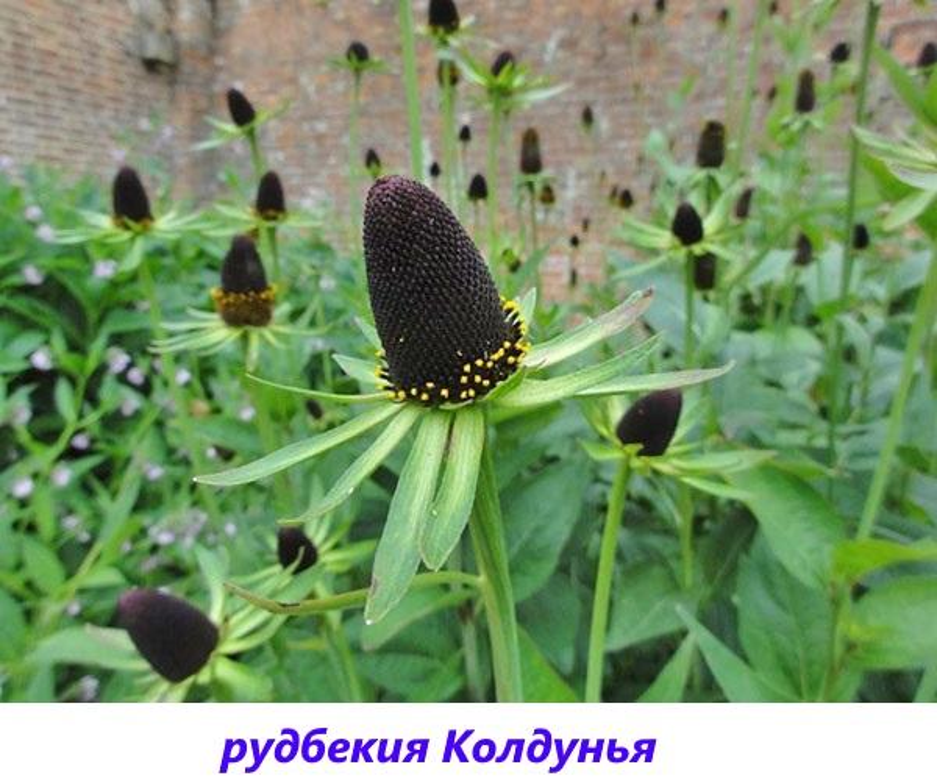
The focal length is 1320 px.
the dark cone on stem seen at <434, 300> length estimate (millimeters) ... 50
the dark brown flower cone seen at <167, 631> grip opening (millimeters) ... 18
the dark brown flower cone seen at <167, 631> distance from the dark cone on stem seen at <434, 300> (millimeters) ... 119
